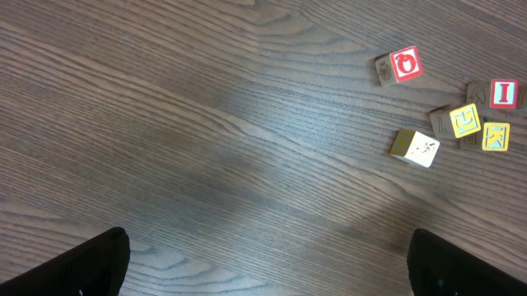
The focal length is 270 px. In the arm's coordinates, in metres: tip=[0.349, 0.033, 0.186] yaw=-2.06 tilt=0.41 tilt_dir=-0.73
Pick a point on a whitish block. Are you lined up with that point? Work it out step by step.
Whitish block: at (414, 147)
Spot straight below the gripper: (243, 170)
Offset right in the picture ≈ 0.172 m
Offset up in the picture ≈ 0.028 m
Picture right, in the arm's axes = (cos(yaw), sin(yaw)) = (cos(-2.06), sin(-2.06)) = (-0.470, -0.883)
Picture up, in the arm's axes = (-sin(yaw), cos(yaw)) = (0.883, -0.470)
Move = offset right * picture right + offset up * picture up = 0.172 * (-0.470, -0.883) + 0.028 * (0.883, -0.470) = (-0.056, -0.165) m
Goal = tip + move = (0.349, 0.033) + (-0.056, -0.165) = (0.293, -0.132) m
Distance to move = sqrt((-0.056)^2 + (-0.165)^2) = 0.174 m
Lined up (within 0.02 m)? 0.174 >= 0.02, so no
